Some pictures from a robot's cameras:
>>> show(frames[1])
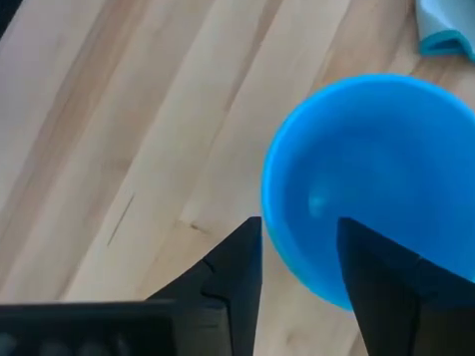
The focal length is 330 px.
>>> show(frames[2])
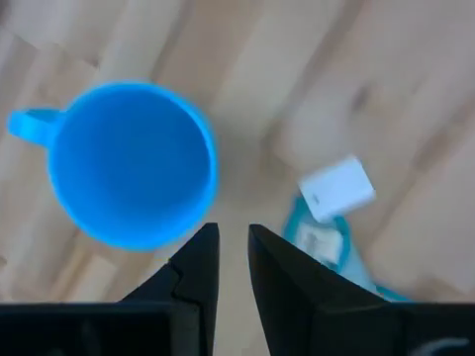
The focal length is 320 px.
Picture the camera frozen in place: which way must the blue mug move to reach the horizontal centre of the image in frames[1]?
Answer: Left.
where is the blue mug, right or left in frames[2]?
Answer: Left.
